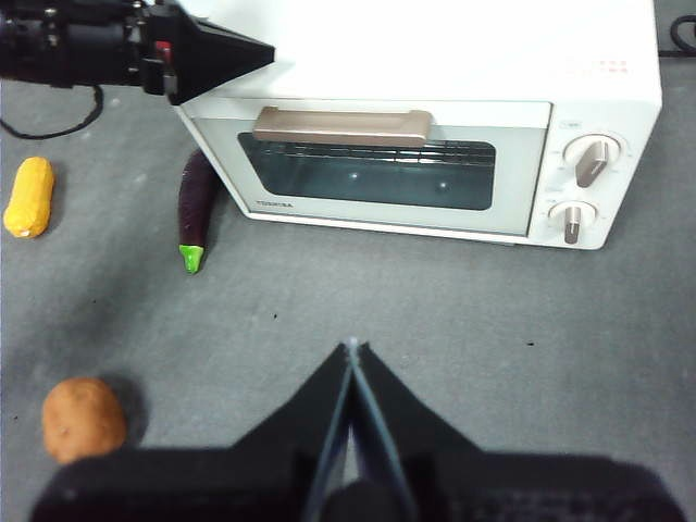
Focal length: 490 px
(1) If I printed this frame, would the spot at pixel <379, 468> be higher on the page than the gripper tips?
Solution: No.
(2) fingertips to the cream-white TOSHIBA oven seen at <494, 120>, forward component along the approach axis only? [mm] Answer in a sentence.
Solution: The cream-white TOSHIBA oven seen at <494, 120> lies ahead of the gripper tips, along the gripper axis, by 256 mm.
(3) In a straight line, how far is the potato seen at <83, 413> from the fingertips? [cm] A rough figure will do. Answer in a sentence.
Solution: The gap from the gripper tips to the potato seen at <83, 413> is around 39 cm.
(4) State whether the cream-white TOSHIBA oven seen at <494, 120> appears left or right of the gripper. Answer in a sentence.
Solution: In this image, the cream-white TOSHIBA oven seen at <494, 120> sits on the gripper's right.
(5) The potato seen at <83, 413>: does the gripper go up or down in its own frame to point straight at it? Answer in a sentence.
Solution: To aim directly at the potato seen at <83, 413>, the end effector must shift, in its own frame, down.
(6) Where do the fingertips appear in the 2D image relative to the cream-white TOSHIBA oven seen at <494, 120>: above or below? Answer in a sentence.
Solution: In the 2D image, the fingertips are below the cream-white TOSHIBA oven seen at <494, 120>.
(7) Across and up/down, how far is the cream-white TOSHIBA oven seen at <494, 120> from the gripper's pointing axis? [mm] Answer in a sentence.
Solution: To line the gripper up with the cream-white TOSHIBA oven seen at <494, 120> in its own frame, it should move 97 mm to the right and 38 mm up.
